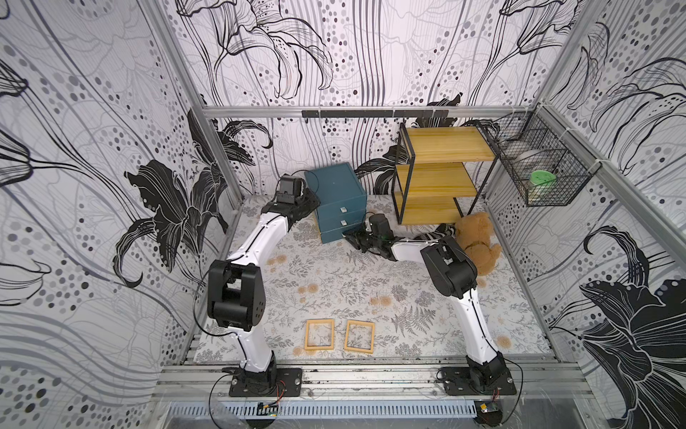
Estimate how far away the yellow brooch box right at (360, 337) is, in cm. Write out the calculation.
Actual size ≈ 9.3 cm
Endpoints: (345, 337), (374, 337)
Apparent size = 374 − 345 = 29 px
Focal length ≈ 260 px
Depth = focal length × actual size / apparent size = 260 × 9.3 / 29 = 83.4 cm
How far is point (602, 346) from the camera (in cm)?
70.2
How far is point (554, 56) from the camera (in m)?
0.829
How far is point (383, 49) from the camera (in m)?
0.806
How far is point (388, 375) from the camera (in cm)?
76.8
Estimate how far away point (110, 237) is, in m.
0.610
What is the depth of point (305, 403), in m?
0.721
